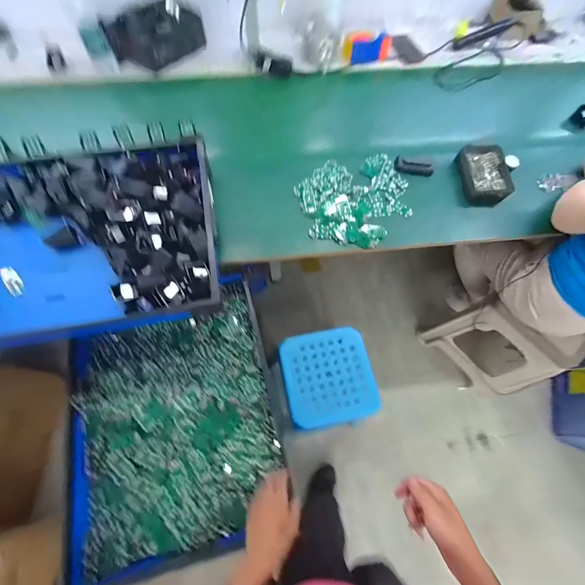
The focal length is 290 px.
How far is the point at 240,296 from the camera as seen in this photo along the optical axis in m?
0.786

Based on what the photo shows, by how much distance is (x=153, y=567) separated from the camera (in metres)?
0.572

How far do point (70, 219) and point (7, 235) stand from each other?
17.3 centimetres

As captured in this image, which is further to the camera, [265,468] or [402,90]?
[402,90]

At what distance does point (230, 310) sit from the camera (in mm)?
776

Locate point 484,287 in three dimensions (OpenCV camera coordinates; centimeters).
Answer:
(72.7, -1.8, 109.7)

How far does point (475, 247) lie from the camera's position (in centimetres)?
103.0

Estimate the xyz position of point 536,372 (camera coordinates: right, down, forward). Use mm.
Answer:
(847, 277, 1004)

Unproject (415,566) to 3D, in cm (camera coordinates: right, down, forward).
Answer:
(43.5, 96.7, 102.2)

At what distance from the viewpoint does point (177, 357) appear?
0.748 metres

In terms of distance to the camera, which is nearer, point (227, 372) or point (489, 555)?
point (227, 372)

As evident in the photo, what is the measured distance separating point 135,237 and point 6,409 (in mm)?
833

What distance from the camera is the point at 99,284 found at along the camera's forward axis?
78.8 cm

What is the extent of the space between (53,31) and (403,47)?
1.198m

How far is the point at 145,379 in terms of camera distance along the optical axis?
2.344ft

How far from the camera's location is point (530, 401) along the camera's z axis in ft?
4.318

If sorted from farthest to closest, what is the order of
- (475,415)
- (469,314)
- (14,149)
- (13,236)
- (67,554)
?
(475,415)
(469,314)
(14,149)
(13,236)
(67,554)

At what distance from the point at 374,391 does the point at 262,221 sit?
28.19 inches

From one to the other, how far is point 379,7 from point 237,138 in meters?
0.831

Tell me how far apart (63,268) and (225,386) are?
0.503 meters

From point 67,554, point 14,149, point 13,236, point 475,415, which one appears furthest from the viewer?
point 475,415

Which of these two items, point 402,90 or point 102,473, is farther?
point 402,90

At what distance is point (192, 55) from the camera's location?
97.0 cm
